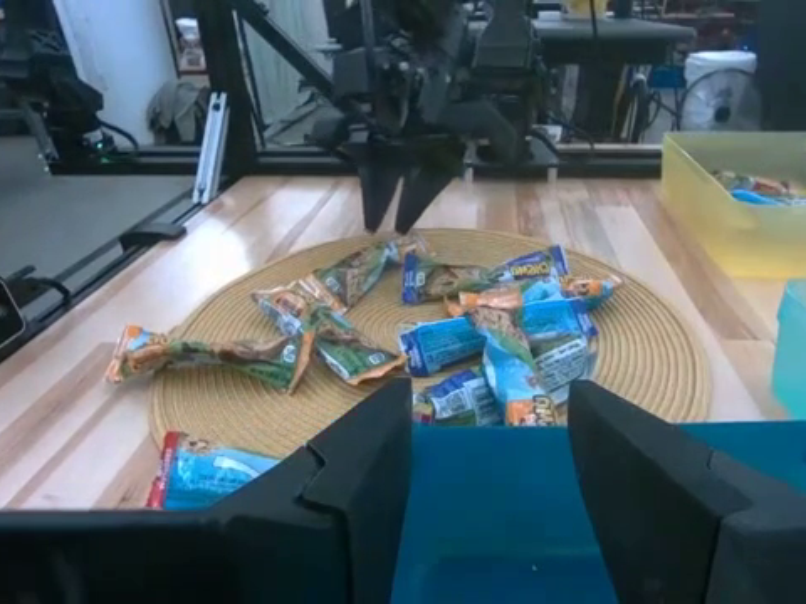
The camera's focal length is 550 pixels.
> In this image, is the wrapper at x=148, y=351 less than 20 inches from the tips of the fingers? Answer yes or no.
yes
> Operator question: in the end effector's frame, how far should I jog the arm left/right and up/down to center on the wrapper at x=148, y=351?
7.8 inches left; 3.7 inches down
